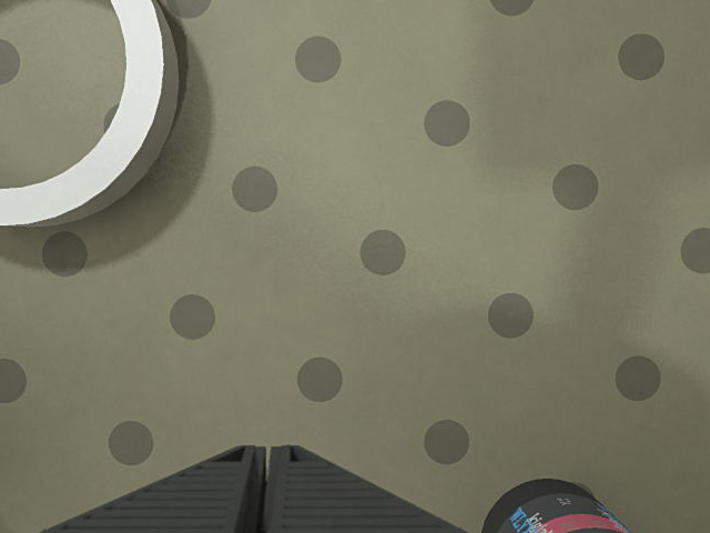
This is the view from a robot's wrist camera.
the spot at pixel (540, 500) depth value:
23.4cm
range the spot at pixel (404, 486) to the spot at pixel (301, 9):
16.3cm
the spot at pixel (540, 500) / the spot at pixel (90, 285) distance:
16.1cm
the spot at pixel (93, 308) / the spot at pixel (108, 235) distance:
2.5cm
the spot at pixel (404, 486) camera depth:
25.0cm
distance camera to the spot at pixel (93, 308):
24.3cm
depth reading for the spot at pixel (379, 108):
24.5cm
